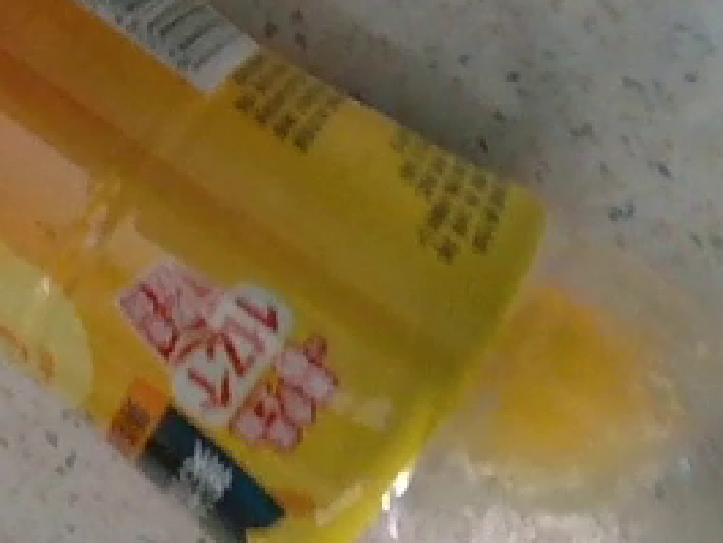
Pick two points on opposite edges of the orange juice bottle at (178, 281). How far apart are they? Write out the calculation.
True size: about 5.1 cm
Edge pixels: (88, 413), (317, 80)
Size in pixels = sqrt((317 - 88)^2 + (413 - 80)^2) = 404 px
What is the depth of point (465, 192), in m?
0.129
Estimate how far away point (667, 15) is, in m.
0.157
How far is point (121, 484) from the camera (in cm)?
19.9
